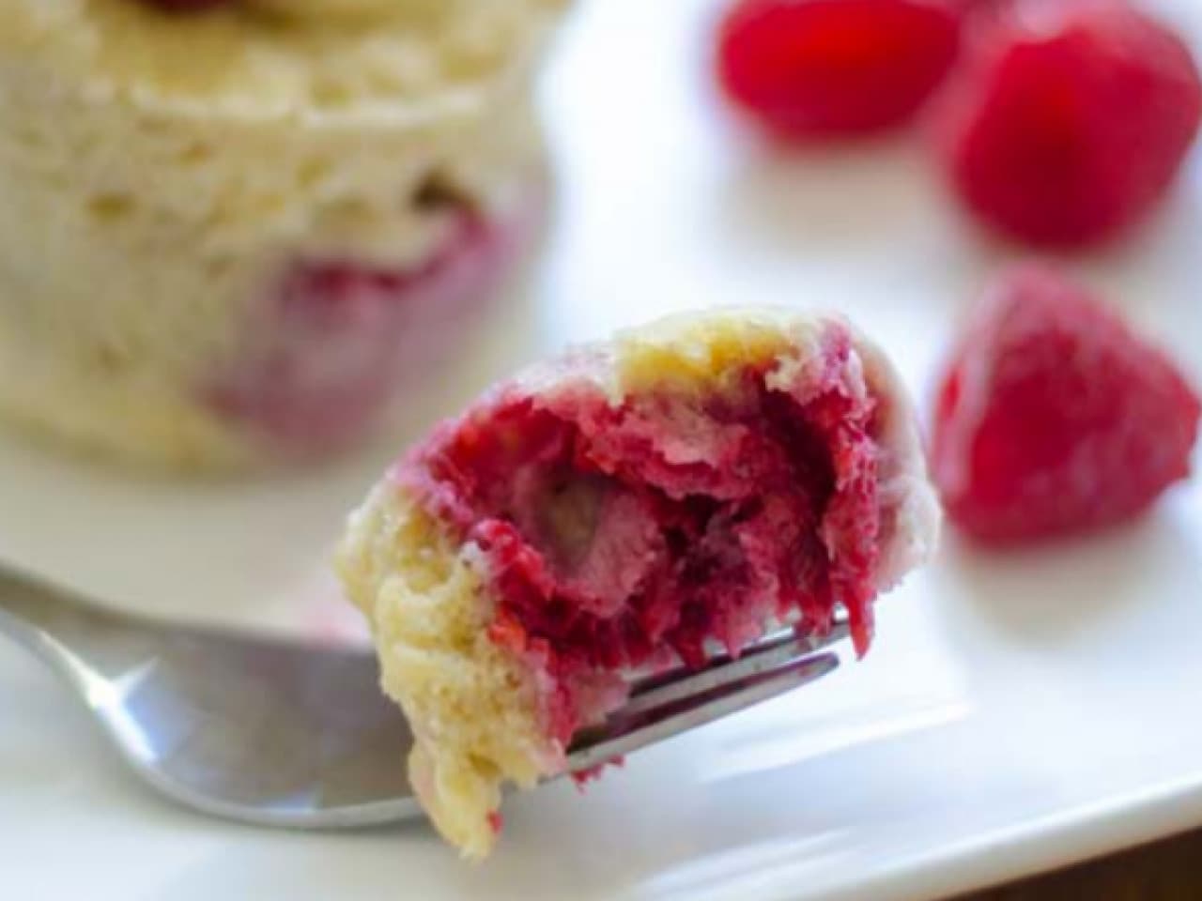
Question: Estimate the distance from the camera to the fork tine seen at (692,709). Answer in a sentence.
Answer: It's roughly 21.7 cm from the lens.

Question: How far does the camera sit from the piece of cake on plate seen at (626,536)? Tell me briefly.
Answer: Estimated at 21.2 cm.

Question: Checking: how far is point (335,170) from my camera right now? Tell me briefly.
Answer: Close to 26.1 cm.

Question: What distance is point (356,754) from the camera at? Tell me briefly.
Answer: 22.7 cm, roughly.

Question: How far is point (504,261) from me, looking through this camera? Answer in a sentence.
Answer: I'd estimate 28.1 cm.

